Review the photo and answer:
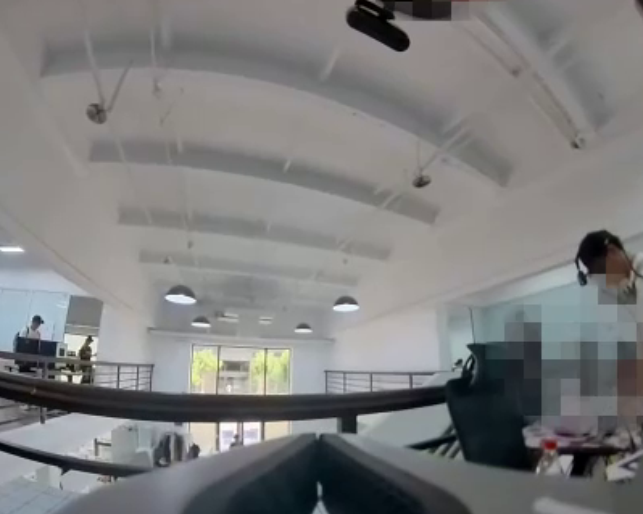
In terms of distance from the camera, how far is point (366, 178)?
3.387 metres

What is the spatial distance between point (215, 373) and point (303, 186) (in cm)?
431.0

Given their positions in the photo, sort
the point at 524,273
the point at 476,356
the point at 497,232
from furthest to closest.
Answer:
the point at 497,232
the point at 524,273
the point at 476,356

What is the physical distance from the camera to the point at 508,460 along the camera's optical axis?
0.538m

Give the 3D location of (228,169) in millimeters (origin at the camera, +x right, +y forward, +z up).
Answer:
(-1143, 2952, 1123)

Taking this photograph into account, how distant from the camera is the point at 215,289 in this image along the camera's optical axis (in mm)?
5111

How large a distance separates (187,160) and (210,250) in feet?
6.357

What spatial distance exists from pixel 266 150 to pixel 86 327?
430.9 cm

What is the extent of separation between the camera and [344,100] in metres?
2.197

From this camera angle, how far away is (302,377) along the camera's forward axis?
500.8 centimetres

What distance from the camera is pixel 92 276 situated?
2.785 m

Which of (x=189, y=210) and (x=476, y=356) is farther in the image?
(x=189, y=210)

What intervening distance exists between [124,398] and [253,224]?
3.832 metres

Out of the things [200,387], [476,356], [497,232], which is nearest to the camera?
[476,356]

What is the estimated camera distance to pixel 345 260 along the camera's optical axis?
4.788m

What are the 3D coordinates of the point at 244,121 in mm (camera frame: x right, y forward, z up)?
(-826, 2574, 1532)

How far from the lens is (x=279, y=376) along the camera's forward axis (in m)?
4.962

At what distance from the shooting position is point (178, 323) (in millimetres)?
4867

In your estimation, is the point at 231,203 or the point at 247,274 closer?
the point at 231,203

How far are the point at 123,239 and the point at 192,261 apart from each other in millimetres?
1351

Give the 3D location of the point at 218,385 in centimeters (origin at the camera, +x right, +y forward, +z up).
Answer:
(-229.3, 453.7, -276.0)

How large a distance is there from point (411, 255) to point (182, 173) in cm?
393.0

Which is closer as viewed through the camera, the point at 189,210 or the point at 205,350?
the point at 189,210
